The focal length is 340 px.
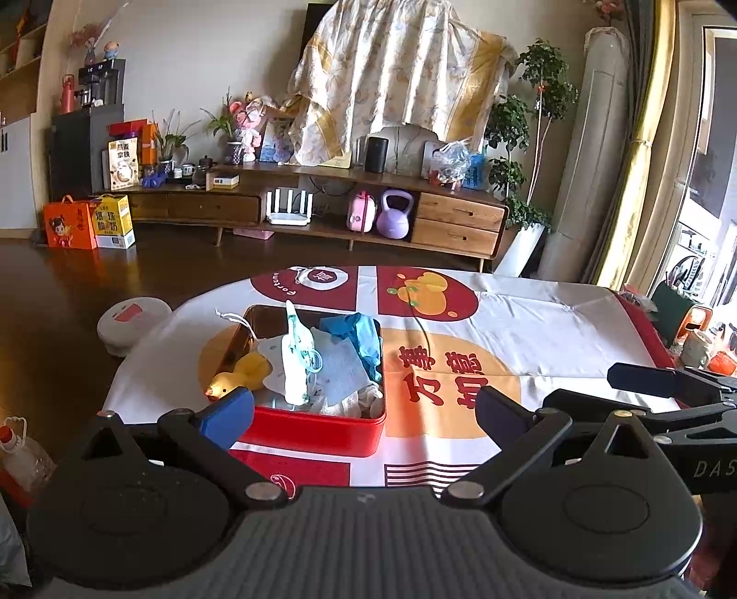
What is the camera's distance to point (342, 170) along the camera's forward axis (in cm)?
187.2

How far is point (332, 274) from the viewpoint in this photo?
0.71 meters

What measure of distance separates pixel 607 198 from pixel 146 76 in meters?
3.01

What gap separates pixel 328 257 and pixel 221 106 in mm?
1185

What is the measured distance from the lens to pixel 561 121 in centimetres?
162.7

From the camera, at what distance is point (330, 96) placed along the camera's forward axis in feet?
5.44

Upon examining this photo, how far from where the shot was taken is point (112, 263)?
158.4cm

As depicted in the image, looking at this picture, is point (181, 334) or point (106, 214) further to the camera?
point (106, 214)

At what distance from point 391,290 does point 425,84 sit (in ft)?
5.12

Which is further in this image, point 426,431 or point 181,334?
point 181,334

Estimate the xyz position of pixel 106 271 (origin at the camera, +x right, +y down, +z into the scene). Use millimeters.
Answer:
(-1429, -199, 1506)

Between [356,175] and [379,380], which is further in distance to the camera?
[356,175]

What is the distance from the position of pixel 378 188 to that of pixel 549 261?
1.16 meters

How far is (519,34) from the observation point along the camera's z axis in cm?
145.1

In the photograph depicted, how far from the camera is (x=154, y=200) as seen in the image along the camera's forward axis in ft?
5.56

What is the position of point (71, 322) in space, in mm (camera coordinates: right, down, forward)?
(-1329, 66, 1141)

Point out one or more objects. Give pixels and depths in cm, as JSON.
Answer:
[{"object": "smooth yellow duck", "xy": [240, 376], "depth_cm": 34.2}, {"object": "red tin", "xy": [323, 431], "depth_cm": 32.5}, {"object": "white printed pouch", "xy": [297, 364], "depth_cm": 33.2}, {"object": "creased printed tablecloth", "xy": [529, 323], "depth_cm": 65.4}, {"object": "blue cloth", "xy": [362, 339], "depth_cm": 38.8}]

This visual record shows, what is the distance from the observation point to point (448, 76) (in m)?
1.60
